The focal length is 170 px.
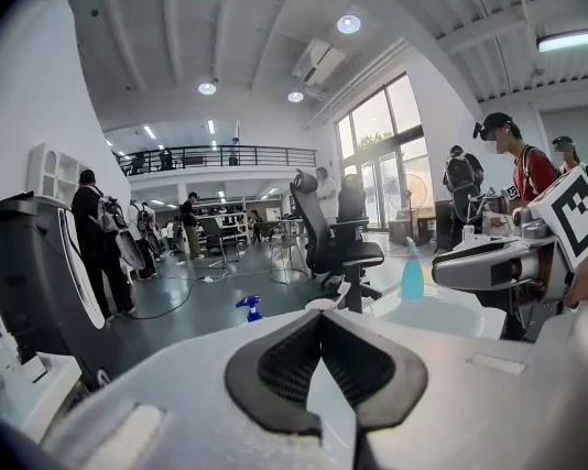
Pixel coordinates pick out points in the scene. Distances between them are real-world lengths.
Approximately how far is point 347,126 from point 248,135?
11.723 feet

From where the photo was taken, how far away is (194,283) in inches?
89.47

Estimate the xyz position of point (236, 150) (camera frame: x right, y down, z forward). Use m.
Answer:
(-2.123, -3.000, 5.493)

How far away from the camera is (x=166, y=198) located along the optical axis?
492.7cm

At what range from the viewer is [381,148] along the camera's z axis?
397.3cm

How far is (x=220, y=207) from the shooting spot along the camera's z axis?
5.56 meters

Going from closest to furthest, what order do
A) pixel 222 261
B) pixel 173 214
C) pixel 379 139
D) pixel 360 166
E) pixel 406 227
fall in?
pixel 406 227, pixel 222 261, pixel 379 139, pixel 360 166, pixel 173 214

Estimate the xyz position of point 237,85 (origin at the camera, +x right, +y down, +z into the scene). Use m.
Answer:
(-2.160, -5.197, 4.563)

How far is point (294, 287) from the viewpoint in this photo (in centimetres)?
181.8

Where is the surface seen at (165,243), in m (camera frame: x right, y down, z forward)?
(-4.645, 0.334, 5.373)

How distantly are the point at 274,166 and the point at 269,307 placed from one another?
518.6 cm

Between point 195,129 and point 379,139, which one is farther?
point 195,129

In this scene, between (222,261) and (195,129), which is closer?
(222,261)

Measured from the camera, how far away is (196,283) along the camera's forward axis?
88.85 inches

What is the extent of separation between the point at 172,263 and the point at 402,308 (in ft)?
15.21

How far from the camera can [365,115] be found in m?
4.23

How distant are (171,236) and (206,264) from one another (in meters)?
3.37

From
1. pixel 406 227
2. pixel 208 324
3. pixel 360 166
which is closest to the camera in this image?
pixel 208 324

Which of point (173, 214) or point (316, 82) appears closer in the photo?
point (316, 82)

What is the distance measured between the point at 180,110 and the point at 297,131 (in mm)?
4393

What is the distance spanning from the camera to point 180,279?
2.49 m

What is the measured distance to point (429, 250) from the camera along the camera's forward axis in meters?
2.29

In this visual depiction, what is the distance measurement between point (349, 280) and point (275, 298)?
134.6 centimetres
